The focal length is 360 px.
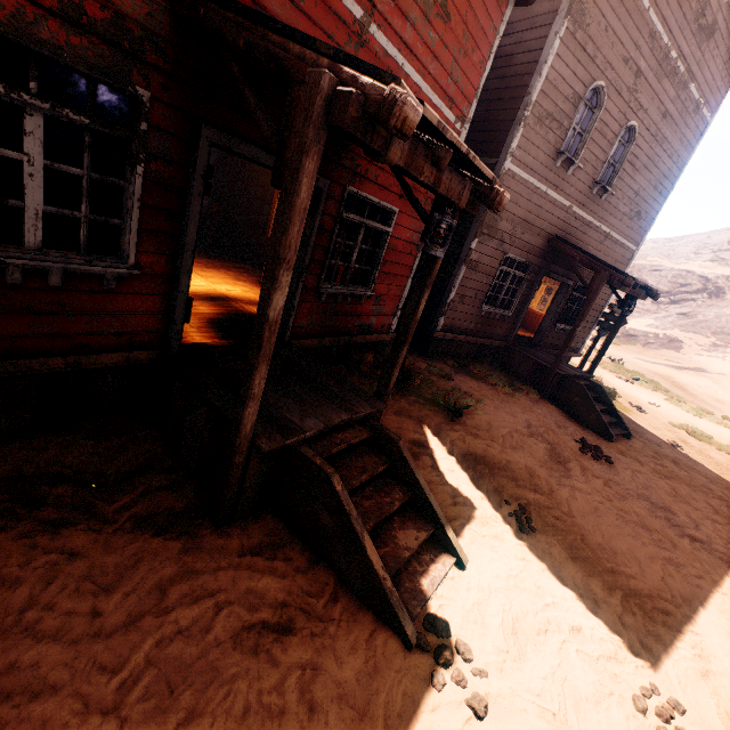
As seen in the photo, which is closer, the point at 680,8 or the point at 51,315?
the point at 51,315

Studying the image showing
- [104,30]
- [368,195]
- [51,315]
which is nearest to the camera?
[104,30]

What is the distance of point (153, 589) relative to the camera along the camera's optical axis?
8.95 ft

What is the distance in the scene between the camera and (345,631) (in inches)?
112

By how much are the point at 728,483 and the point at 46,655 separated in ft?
42.6

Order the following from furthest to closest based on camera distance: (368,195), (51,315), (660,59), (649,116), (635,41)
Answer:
(649,116) > (660,59) > (635,41) > (368,195) > (51,315)

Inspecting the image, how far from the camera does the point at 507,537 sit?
4465 mm

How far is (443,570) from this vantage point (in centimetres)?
362

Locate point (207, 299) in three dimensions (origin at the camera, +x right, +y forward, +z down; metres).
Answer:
(-2.63, 6.08, -1.09)

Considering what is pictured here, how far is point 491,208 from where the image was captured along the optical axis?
3584mm

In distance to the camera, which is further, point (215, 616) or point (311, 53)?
point (215, 616)

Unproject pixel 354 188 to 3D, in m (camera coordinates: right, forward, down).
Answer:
(-0.15, 5.20, -2.51)

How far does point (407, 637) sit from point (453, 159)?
13.8 ft

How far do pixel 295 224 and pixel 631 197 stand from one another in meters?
12.8

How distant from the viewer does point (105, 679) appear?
216cm

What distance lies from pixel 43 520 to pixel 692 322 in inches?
2013

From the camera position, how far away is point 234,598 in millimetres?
2840

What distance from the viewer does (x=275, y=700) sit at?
233cm

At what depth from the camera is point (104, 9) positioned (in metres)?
2.61

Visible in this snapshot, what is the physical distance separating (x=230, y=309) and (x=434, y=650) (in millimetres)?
5241

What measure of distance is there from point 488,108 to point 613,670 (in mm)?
9986

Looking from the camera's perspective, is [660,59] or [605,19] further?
[660,59]

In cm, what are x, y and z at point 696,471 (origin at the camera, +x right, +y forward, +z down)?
(826, 910, 266)
